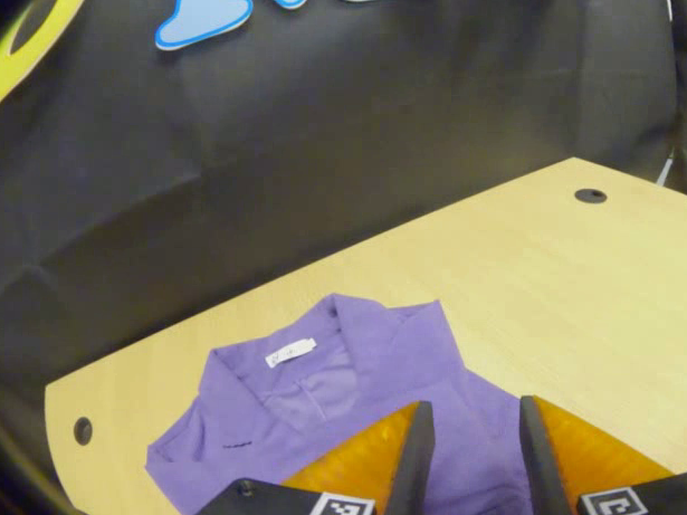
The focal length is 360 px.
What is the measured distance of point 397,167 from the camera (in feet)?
1.746

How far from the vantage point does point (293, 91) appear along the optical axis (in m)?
0.419

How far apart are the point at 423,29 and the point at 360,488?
556mm

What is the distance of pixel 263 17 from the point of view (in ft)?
1.169

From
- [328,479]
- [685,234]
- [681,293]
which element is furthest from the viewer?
[685,234]

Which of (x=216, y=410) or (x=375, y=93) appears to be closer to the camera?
(x=216, y=410)

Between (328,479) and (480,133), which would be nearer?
(328,479)

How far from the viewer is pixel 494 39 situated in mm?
435

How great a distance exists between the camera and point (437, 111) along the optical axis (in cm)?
49.3

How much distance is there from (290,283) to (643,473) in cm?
46.1

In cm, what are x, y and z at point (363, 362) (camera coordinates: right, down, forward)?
(1.3, 10.4, 30.4)

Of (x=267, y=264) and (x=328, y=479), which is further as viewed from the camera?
(x=267, y=264)

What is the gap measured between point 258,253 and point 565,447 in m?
0.509

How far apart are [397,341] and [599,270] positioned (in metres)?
0.237

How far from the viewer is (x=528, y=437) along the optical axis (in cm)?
9.2

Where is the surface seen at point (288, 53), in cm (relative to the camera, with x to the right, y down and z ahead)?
(-9.6, -29.0, 39.4)

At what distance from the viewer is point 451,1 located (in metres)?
0.386

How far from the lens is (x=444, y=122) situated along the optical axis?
1.662 ft

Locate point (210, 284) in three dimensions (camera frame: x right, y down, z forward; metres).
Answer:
(-0.215, 0.047, 0.541)

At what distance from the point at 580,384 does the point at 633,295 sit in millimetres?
137

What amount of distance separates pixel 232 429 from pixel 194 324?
0.726ft

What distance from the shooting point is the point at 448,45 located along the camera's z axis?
0.430m

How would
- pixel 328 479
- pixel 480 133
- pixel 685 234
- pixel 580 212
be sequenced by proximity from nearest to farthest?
pixel 328 479 < pixel 685 234 < pixel 580 212 < pixel 480 133
